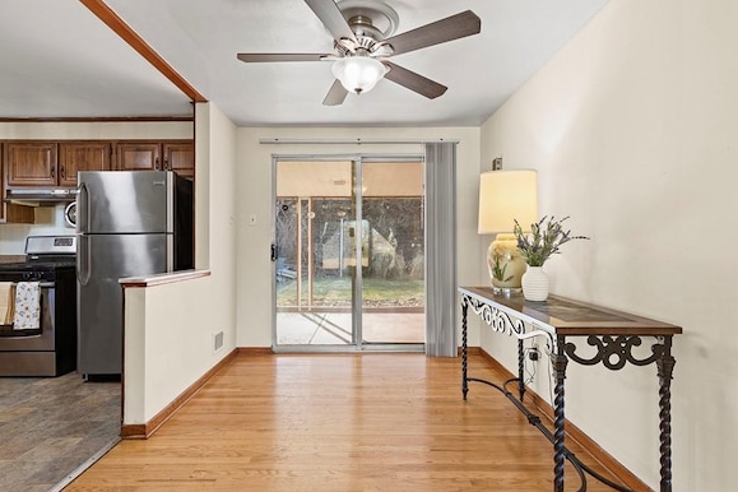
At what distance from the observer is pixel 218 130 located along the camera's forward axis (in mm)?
3877

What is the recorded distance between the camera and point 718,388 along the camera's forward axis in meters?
1.55

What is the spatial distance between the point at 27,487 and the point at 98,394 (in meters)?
1.35

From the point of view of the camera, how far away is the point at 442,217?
443 cm

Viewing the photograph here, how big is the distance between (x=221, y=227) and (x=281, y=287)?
37.5 inches

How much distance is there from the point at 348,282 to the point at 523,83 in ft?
8.16

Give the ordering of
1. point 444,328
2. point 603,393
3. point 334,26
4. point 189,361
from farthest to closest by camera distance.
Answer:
point 444,328
point 189,361
point 603,393
point 334,26

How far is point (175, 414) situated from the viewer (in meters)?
2.89

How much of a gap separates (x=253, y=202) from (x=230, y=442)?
8.49ft

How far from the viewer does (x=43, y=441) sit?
8.21 feet

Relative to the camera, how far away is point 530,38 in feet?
8.36

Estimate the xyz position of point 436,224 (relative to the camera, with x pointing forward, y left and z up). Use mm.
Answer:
(4431, -681, 215)

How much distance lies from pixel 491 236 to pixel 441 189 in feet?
2.27

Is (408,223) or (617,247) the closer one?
(617,247)

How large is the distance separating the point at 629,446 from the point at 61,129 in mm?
5098

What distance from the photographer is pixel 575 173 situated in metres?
2.52

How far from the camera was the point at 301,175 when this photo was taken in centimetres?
458

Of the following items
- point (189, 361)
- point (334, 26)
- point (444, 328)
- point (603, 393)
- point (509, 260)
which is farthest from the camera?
point (444, 328)

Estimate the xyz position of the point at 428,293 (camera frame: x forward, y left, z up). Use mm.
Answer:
(4455, -606, -483)

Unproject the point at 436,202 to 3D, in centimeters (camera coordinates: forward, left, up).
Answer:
(443, -68, 45)

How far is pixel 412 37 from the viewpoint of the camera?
199 centimetres

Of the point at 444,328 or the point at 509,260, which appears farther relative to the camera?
the point at 444,328
